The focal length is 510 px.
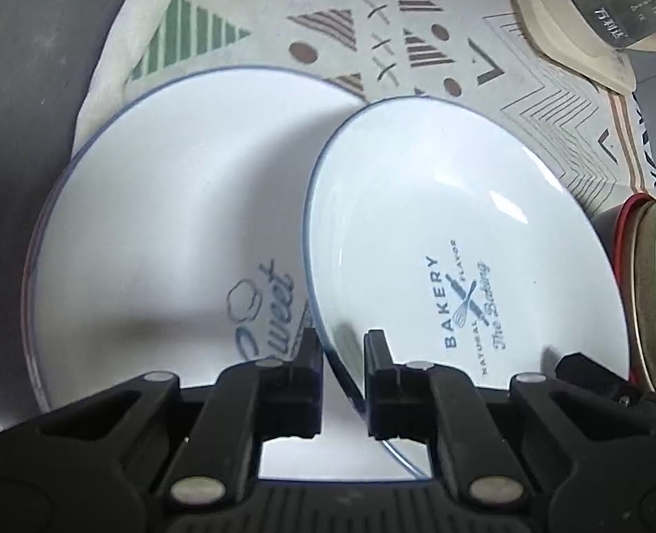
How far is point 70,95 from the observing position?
0.637ft

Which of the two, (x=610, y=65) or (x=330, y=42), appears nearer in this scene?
(x=330, y=42)

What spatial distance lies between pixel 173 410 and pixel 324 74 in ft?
0.721

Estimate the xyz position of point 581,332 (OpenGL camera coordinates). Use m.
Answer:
(0.117, -0.033, -0.216)

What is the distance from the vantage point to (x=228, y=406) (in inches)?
3.46

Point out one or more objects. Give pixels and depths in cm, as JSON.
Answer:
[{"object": "Bakery plate", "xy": [461, 243], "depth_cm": 21.3}, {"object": "Sweet plate", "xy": [174, 230], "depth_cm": 17.1}]

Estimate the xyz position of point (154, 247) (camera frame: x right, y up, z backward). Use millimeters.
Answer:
(-59, 6, -166)

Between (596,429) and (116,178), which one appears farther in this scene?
(116,178)

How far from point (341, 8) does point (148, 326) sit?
0.222 metres

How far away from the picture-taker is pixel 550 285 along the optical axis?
22.3 cm

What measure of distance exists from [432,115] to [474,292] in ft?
0.250

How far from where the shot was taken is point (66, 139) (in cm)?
19.2

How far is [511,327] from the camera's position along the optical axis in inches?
8.36

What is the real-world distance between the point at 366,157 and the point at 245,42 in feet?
0.345

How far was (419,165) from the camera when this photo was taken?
0.683 ft

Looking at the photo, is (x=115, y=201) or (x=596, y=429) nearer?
(x=596, y=429)

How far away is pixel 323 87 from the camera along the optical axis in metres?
0.204

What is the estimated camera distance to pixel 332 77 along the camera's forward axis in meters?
0.268
